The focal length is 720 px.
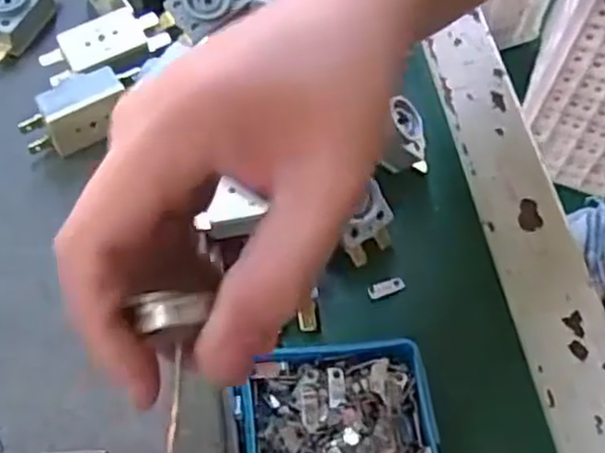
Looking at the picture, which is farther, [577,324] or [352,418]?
[577,324]

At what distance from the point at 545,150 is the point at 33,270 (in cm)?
99.6

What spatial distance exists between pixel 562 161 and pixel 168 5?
938 mm

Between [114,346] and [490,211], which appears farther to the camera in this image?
[490,211]

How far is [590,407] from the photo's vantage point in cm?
30.9

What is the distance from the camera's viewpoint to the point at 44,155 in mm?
318

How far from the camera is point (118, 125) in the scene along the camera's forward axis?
0.595 ft

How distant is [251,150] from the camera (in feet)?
0.590

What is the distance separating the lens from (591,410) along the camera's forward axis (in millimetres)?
309

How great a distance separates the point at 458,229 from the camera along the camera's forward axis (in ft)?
1.172

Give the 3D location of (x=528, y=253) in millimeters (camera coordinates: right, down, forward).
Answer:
(102, 11, 343)

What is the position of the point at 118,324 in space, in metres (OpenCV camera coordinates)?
(-0.045, 0.024, 0.173)

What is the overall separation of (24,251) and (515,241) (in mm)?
221

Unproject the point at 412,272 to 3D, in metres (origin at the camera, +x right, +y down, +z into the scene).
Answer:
(0.051, 0.021, 0.355)

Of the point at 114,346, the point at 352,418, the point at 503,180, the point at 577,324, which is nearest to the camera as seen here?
the point at 114,346

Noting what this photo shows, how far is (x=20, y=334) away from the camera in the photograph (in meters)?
0.279

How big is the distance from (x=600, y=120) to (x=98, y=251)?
1031 millimetres

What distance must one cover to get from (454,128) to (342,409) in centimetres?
16.3

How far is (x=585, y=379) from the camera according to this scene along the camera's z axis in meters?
0.315

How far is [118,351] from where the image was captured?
0.565ft

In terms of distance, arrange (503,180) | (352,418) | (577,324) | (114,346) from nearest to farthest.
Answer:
(114,346) → (352,418) → (577,324) → (503,180)

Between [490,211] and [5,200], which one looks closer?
[5,200]

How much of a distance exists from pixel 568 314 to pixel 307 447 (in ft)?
0.425
